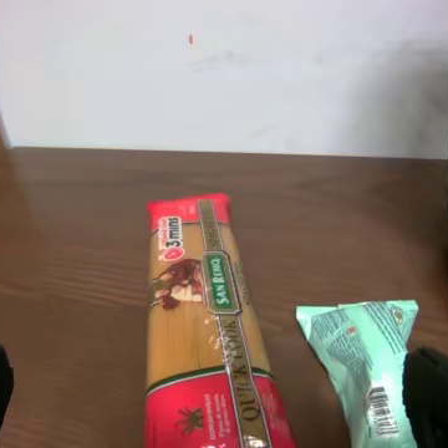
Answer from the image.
Input: Based on the image, should the gripper go left or right to retreat from the green packet?
(a) left (b) right
Output: a
Input: I need the green packet at the red-and-yellow spaghetti pack. Do I move it left or right in the picture?
(a) left (b) right
Output: a
Input: Would going 14in forward leave the gripper's fingertips short of the red-and-yellow spaghetti pack?
(a) Yes (b) No
Output: b
